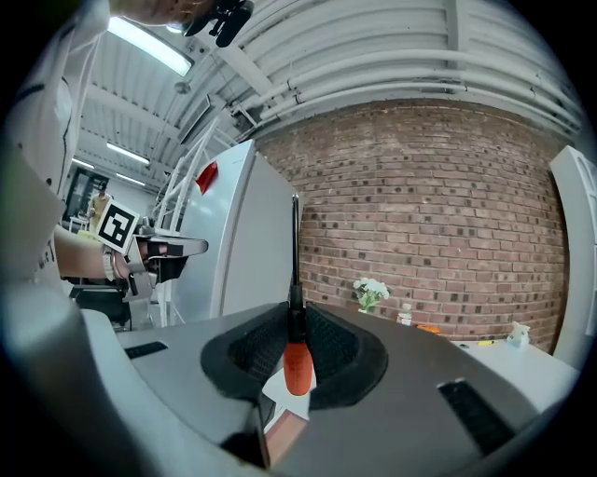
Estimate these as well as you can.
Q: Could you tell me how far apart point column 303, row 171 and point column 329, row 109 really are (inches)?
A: Approx. 31.4 inches
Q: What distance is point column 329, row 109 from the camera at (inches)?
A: Approx. 44.6 inches
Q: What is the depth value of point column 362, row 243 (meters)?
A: Approx. 0.785 meters
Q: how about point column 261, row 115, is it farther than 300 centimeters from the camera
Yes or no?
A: No
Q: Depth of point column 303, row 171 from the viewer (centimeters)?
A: Approx. 111.9 centimeters
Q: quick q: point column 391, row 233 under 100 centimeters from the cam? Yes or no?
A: Yes
